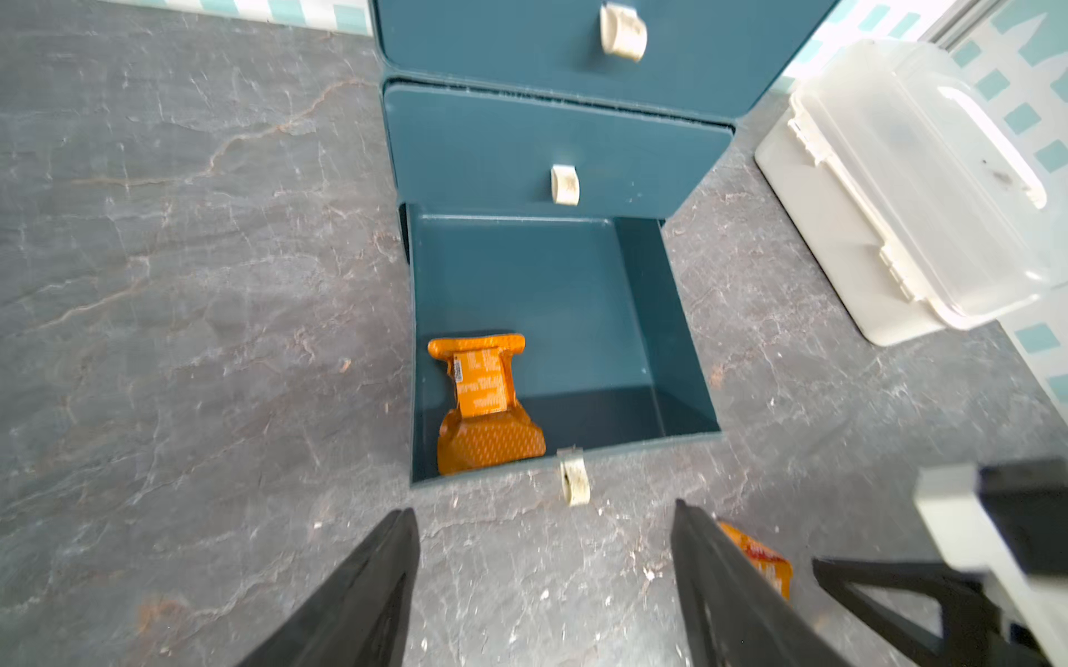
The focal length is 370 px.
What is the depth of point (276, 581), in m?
0.200
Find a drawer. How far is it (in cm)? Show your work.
Position in the image: (721, 47)
Edges: (386, 60), (789, 60)
Span in the image = 789 − 386 = 403 px
Actual span ≈ 18.5 cm
Distance from the camera = focal length × actual span / span in the image = 370 × 18.5 / 403 = 17.0 cm
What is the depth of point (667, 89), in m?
0.181
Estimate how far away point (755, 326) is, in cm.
35.3
